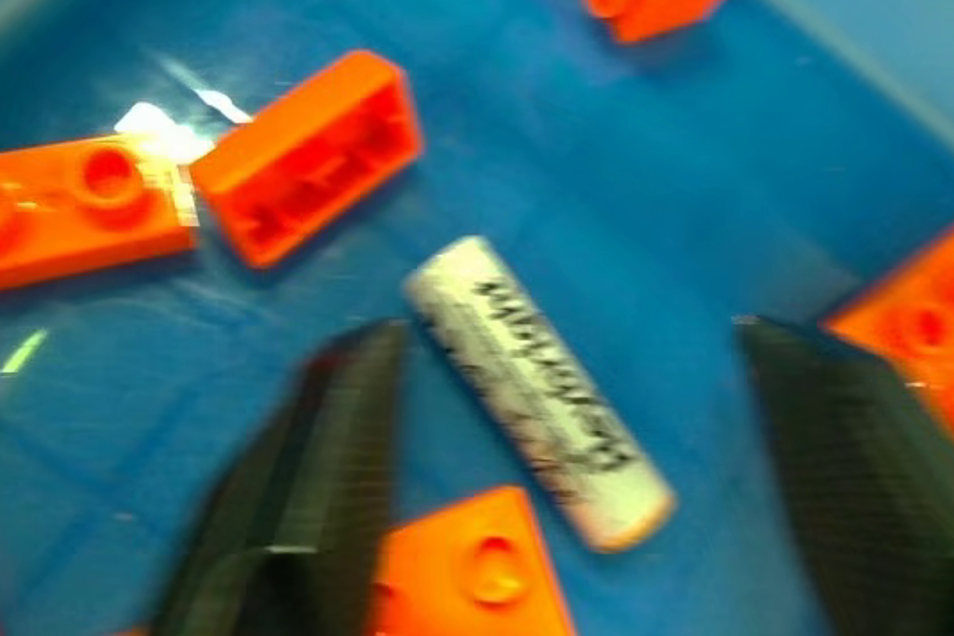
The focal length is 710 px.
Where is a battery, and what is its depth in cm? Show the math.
Position in the image: (539, 392)
Edge pixels: (435, 255), (644, 537)
Size in pixels = sqrt((644 - 435)^2 + (537 - 255)^2) = 351 px
True size: about 5.5 cm
Distance from the camera = focal length * true size / size in pixels = 710 * 5.5 / 351 = 11.1 cm
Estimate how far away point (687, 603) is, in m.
0.114
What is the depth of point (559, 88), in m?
0.137
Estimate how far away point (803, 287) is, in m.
0.135
